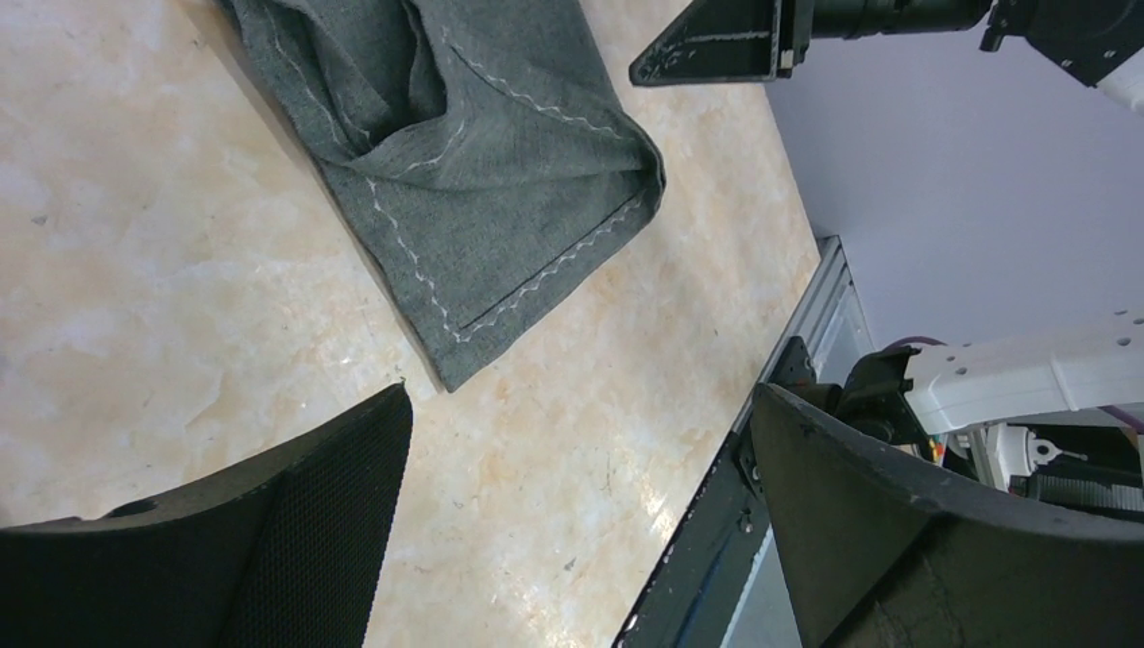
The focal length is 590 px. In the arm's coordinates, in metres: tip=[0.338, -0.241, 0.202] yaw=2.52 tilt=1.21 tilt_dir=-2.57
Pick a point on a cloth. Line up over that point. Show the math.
Cloth: pixel (490, 165)
Spot straight below the gripper: (308, 414)
Offset right in the image ≈ 0.091 m
Offset up in the image ≈ 0.154 m
Image right, in the arm's axes = (cos(yaw), sin(yaw)) = (cos(2.52), sin(2.52)) = (-0.813, 0.582)
Image up, in the arm's axes = (-sin(yaw), cos(yaw)) = (-0.582, -0.813)
Move = offset right × image right + offset up × image up = 0.091 × (-0.813, 0.582) + 0.154 × (-0.582, -0.813) = (-0.164, -0.072) m
Goal = tip + move = (0.338, -0.241) + (-0.164, -0.072) = (0.174, -0.313) m
Length of the move = √((-0.164)² + (-0.072)²) = 0.179 m
Lined up before the move (within 0.02 m)? 0.179 ≥ 0.02, so no
